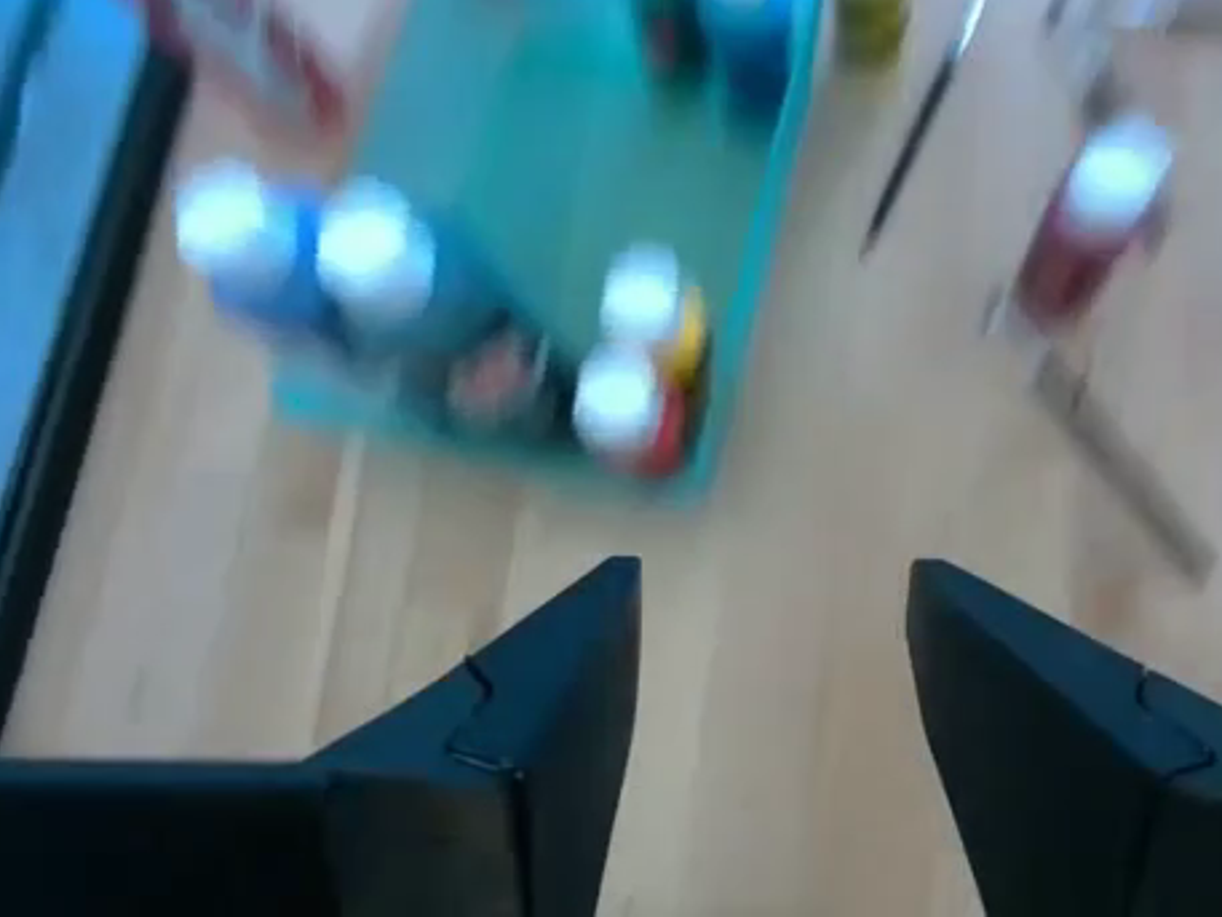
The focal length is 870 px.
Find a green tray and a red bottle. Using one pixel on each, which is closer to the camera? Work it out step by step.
Green tray: pixel (581, 164), depth ≈ 43.1 cm
Red bottle: pixel (1103, 209), depth ≈ 28.3 cm
Depths: 28.3 < 43.1
Answer: red bottle
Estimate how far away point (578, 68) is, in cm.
44.6
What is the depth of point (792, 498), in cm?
37.2
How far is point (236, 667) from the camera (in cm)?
39.4
